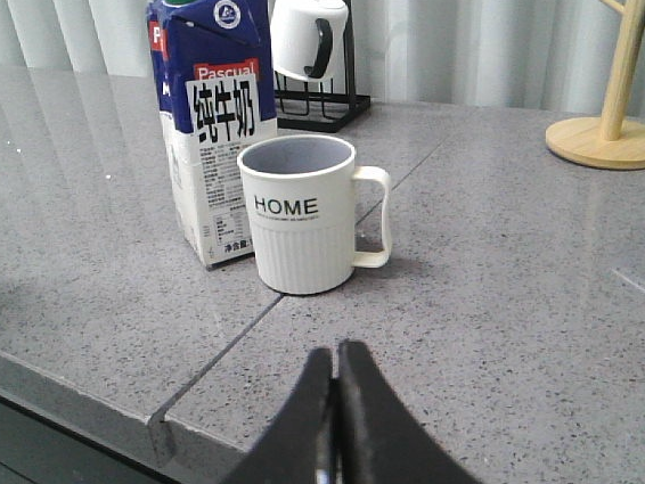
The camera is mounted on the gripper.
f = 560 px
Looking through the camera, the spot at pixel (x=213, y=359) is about 35.5cm away.
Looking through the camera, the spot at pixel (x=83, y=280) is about 45.2cm away.
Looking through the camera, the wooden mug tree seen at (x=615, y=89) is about 57.5cm away.
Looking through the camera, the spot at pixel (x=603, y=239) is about 44.8cm away.
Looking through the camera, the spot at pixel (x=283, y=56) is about 66.2cm away.
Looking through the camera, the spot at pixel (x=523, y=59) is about 75.1cm away.
